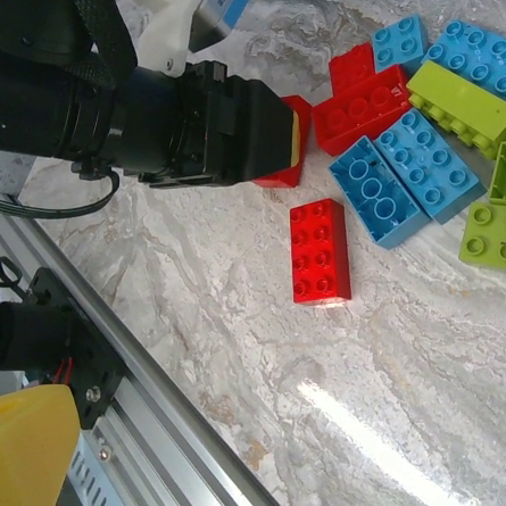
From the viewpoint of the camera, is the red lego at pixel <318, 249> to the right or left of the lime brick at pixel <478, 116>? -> left
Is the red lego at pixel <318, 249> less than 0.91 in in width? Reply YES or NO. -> NO
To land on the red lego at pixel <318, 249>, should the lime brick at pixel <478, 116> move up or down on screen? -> down
